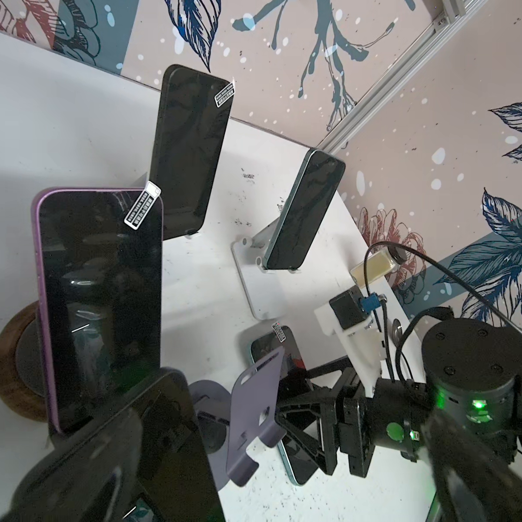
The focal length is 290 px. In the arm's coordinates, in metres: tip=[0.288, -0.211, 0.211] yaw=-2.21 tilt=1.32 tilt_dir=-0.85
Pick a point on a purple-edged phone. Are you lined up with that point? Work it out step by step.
Purple-edged phone: at (101, 307)
Spot straight below the gripper: (170, 466)
Gap right in the picture ~ -0.055 m
Gap up in the picture ~ 0.075 m
Picture right, in the arm's axes = (cos(yaw), sin(yaw)) = (cos(-2.21), sin(-2.21)) = (-0.597, -0.803)
Picture up, in the arm's axes = (-sin(yaw), cos(yaw)) = (0.803, -0.597)
Move = gap right * picture right + gap up * picture up = -0.055 * (-0.597, -0.803) + 0.075 * (0.803, -0.597) = (0.093, -0.001) m
Goal = tip + move = (0.288, -0.211) + (0.093, -0.001) = (0.381, -0.212) m
Distance to move = sqrt(0.093**2 + (-0.001)**2) = 0.093 m
Lined up (within 0.02 m)? 0.093 >= 0.02, so no
